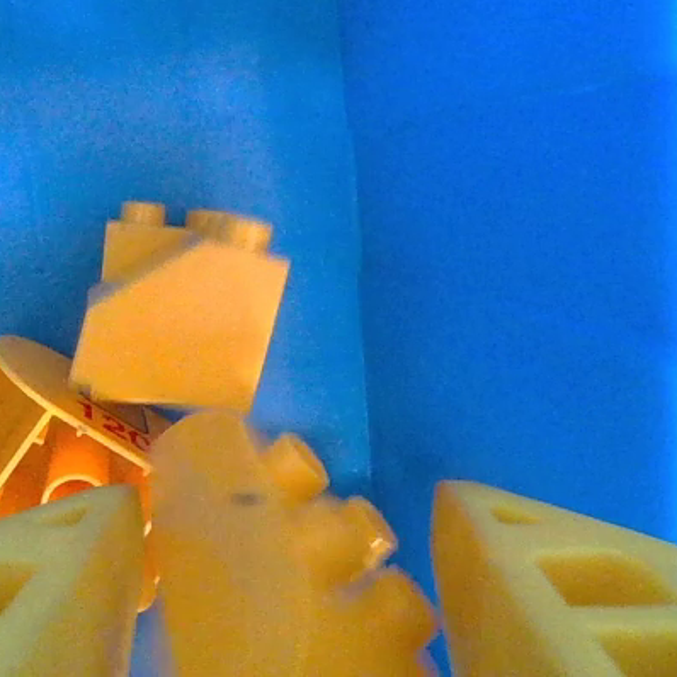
Q1. If you spun the picture half a turn, which of the sloped yellow brick located at (x=179, y=320) or the blurred yellow brick located at (x=267, y=541) would sit higher in the frame? Return JSON.
A1. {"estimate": "the blurred yellow brick"}

Q2. A crop window starts centred on the image; to bring it closer to the sloped yellow brick located at (x=179, y=320), should it slide right or left? Return JSON.
A2. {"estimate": "left"}

